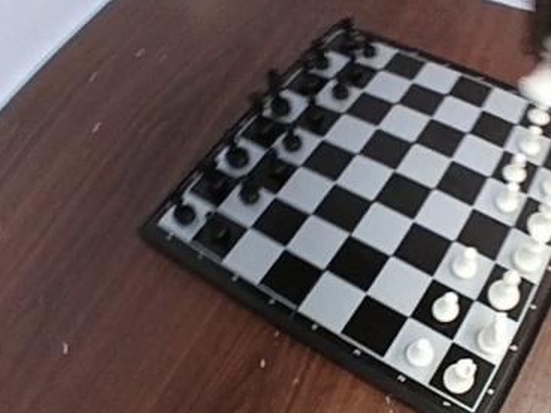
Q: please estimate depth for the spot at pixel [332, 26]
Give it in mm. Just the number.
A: 471
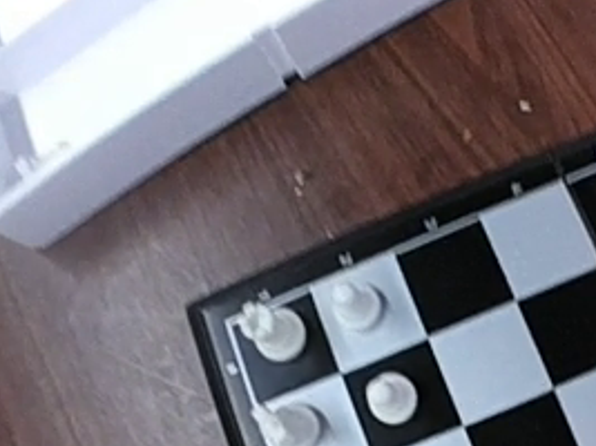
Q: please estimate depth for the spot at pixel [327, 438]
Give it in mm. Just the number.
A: 243
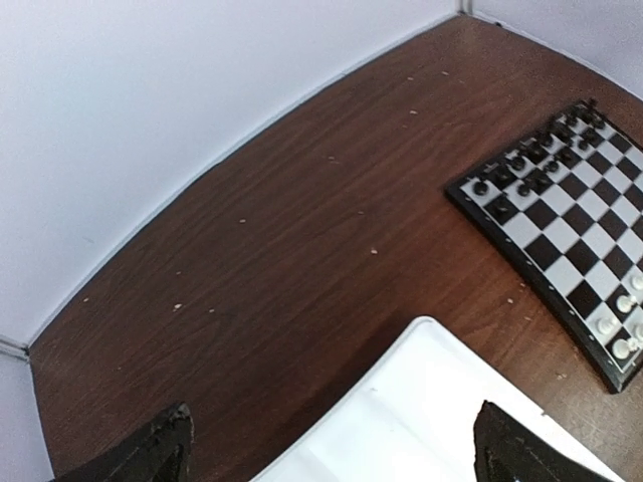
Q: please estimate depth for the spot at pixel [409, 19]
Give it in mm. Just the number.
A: 545
